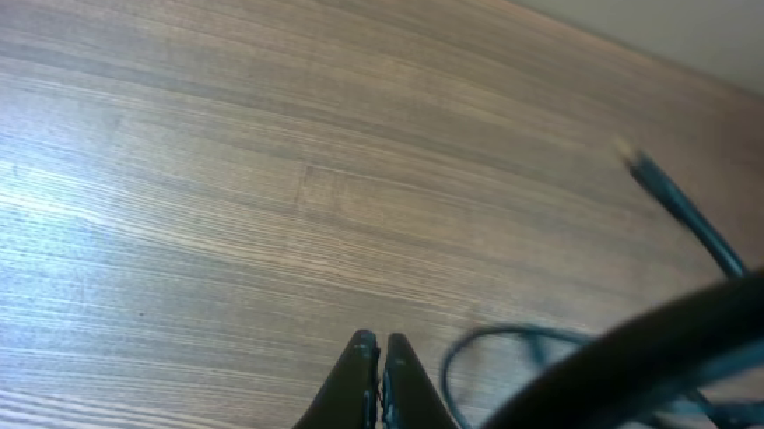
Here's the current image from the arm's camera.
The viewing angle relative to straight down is 22°.
